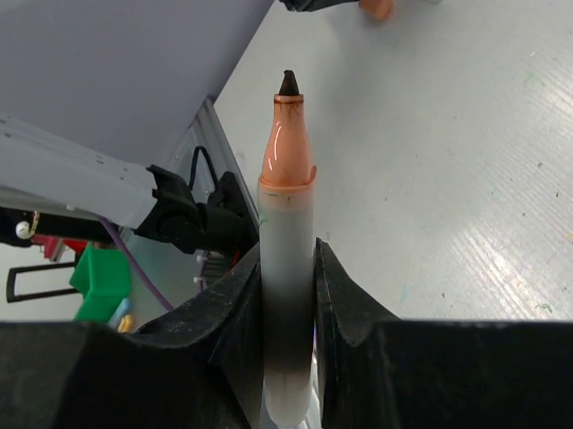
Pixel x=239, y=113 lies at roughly 66.7 cm from the camera.
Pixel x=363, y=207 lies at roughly 42.9 cm from the camera.
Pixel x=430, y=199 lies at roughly 36.8 cm from the camera.
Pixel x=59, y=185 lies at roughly 42.3 cm from the camera.
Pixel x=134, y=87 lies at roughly 70.1 cm from the camera.
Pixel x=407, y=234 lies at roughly 38.0 cm from the camera.
